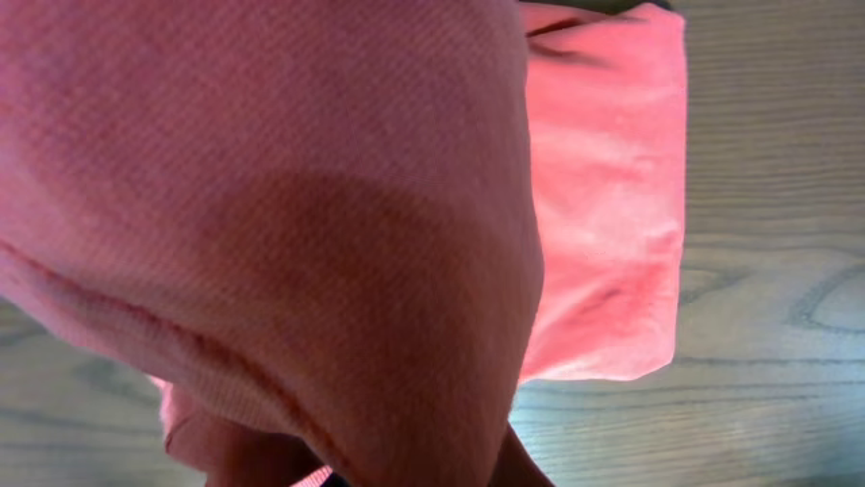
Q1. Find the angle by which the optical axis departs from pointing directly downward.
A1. 15 deg

